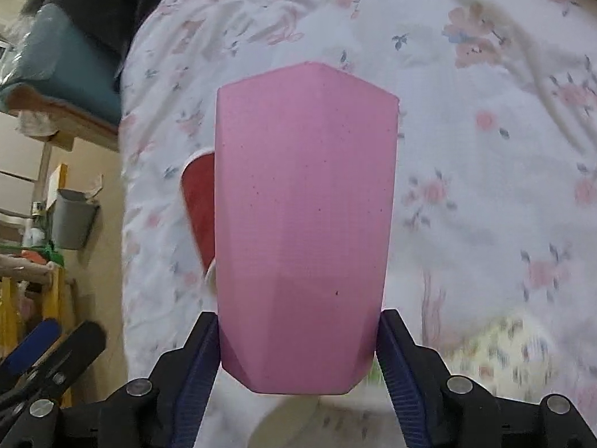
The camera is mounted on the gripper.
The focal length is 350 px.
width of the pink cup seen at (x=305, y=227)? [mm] 52
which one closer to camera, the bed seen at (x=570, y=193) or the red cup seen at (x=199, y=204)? bed
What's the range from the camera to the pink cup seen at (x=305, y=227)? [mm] 95
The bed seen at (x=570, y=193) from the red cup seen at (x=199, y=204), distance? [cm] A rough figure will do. 29
